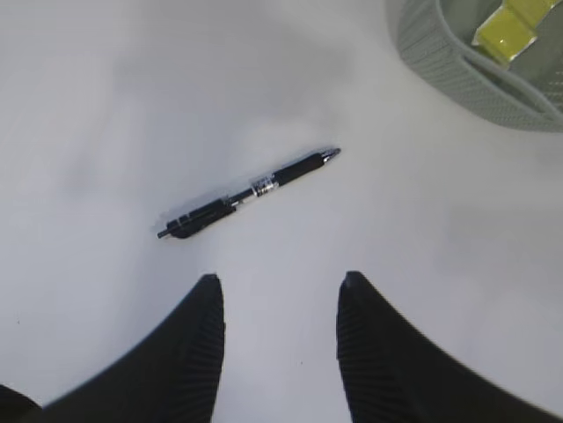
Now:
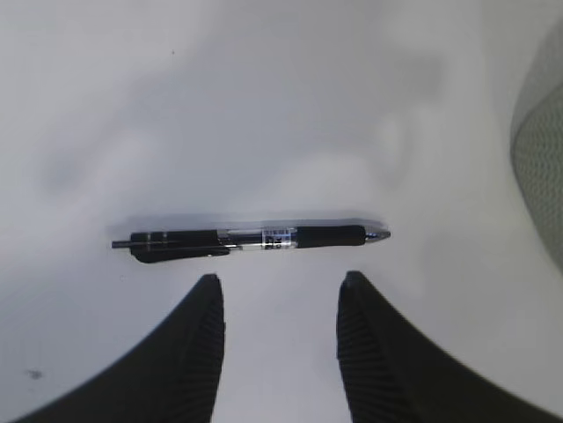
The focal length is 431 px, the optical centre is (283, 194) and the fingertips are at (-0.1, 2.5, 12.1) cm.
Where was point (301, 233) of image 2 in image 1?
[278, 176]
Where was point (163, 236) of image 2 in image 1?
[187, 217]
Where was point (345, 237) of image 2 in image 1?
[309, 164]
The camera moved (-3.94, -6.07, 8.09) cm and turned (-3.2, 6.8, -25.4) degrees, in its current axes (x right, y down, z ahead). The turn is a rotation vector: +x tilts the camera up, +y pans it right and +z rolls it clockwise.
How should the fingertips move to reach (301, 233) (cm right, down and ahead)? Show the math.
Same point in image 1: (278, 176)
Lens distortion: small
Without the rotation = (278, 176) rotated by (3.2, -6.8, 25.4) degrees = (242, 141)
Parallax in y = 141 - 233 = -92 px
Pixels from centre = 141 - 194 = -53 px
Depth = (focal length * move down - pixels from centre * move ahead) / parallax = (431 * (-6.07) - (-53) * 8.09) / (-92) = (-2616.17 - (-428.77)) / (-92) = -2187.4 / (-92) = 23.8 cm
Right of the camera = (x - centre x) * depth / focal length = (301 - 283) * 23.8 / 431 = 1.0 cm
Down from the camera = (y - centre y) * depth / focal length = (233 - 194) * 23.8 / 431 = 2.2 cm
From the fingertips = (right, down, depth) - fingertips = (1.0, 2.2, 23.8) - (-0.1, 2.5, 12.1) = (1.1, -0.3, 11.7) cm
Between the fingers? no
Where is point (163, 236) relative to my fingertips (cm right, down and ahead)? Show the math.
Same point in image 1: (187, 217)
Lens distortion: small
Without the rotation = (187, 217) rotated by (3.2, -6.8, 25.4) degrees = (138, 138)
Parallax in y = 138 - 236 = -98 px
Pixels from centre = 138 - 194 = -56 px
Depth = (focal length * move down - pixels from centre * move ahead) / parallax = (431 * (-6.07) - (-56) * 8.09) / (-98) = (-2616.17 - (-453.04)) / (-98) = -2163.13 / (-98) = 22.1 cm
Right of the camera = (x - centre x) * depth / focal length = (163 - 283) * 22.1 / 431 = -6.2 cm
Down from the camera = (y - centre y) * depth / focal length = (236 - 194) * 22.1 / 431 = 2.2 cm
From the fingertips = (right, down, depth) - fingertips = (-6.2, 2.2, 22.1) - (-0.1, 2.5, 12.1) = (-6.1, -0.3, 10.0) cm
Between the fingers? no
